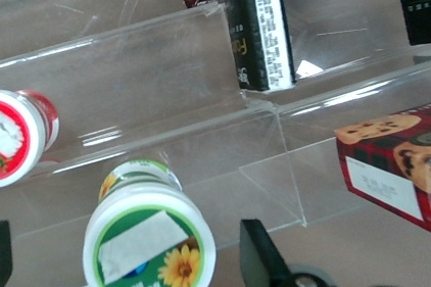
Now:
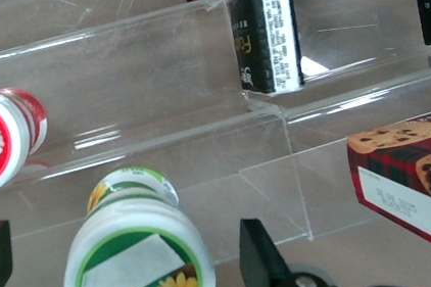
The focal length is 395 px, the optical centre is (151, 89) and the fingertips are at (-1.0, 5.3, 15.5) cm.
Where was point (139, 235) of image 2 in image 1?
[148, 212]
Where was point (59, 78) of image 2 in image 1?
[70, 80]
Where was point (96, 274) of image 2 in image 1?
[111, 246]
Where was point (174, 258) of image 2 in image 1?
[179, 232]
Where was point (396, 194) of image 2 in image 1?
[379, 179]
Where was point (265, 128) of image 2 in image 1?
[260, 123]
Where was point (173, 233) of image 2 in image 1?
[177, 210]
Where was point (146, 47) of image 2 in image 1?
[150, 51]
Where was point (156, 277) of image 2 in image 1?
[164, 249]
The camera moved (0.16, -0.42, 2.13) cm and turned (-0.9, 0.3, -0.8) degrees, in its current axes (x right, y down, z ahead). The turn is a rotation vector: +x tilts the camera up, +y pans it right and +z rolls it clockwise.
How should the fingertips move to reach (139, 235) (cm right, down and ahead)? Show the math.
Match in image 1: (148, 212)
Lens distortion: small
Corrected for the turn = (148, 212) rotated by (0.9, -0.3, 0.8) degrees = (144, 205)
Shift in y = 205 - 235 = -30 px
Pixels from centre = 205 - 89 = 116 px
Depth = (focal length · move down - pixels from centre · move ahead) / shift = (395 · (-0.42) - 116 · 2.13) / (-30) = (-165.9 - 247.08) / (-30) = -412.98 / (-30) = 13.8 cm
Right of the camera = (x - centre x) · depth / focal length = (139 - 151) · 13.8 / 395 = -0.4 cm
Down from the camera = (y - centre y) · depth / focal length = (235 - 89) · 13.8 / 395 = 5.1 cm
From the fingertips = (right, down, depth) - fingertips = (-0.4, 5.1, 13.8) - (-1.0, 5.3, 15.5) = (0.6, -0.2, -1.7) cm
Is that point where the fingertips would close? yes
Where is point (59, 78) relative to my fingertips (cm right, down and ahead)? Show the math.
Match in image 1: (70, 80)
Lens distortion: small
Corrected for the turn = (70, 80) rotated by (0.9, -0.3, 0.8) degrees = (68, 73)
Shift in x = 68 - 59 = 9 px, too small to triangulate
Depth ≈ 28.7 cm
Right of the camera = (x - centre x) · depth / focal length = (59 - 151) · 28.7 / 395 = -6.7 cm
Down from the camera = (y - centre y) · depth / focal length = (78 - 89) · 28.7 / 395 = -0.8 cm
From the fingertips = (right, down, depth) - fingertips = (-6.7, -0.8, 28.7) - (-1.0, 5.3, 15.5) = (-5.7, -6.1, 13.2) cm
Is that point where the fingertips would close? no
